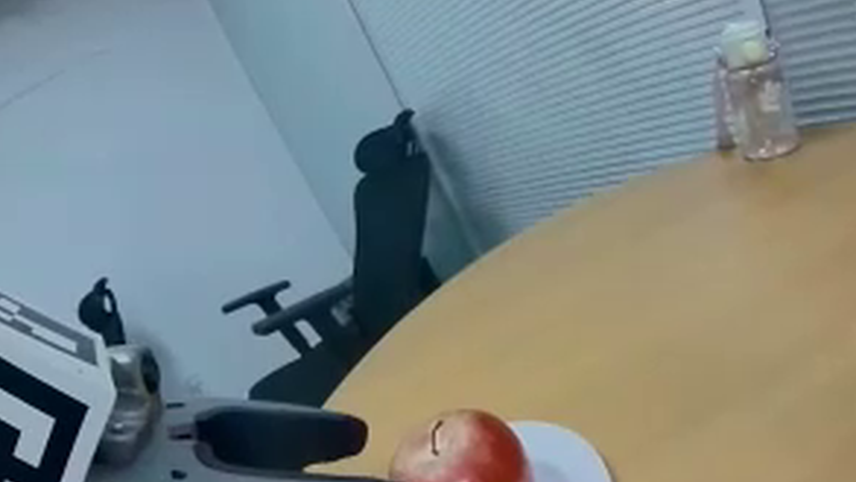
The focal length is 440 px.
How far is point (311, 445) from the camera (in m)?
0.226
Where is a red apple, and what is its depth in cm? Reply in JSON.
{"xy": [465, 460], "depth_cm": 20.7}
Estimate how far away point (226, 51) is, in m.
1.915
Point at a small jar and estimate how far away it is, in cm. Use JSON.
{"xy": [752, 83], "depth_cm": 50.1}
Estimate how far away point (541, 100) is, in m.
1.046
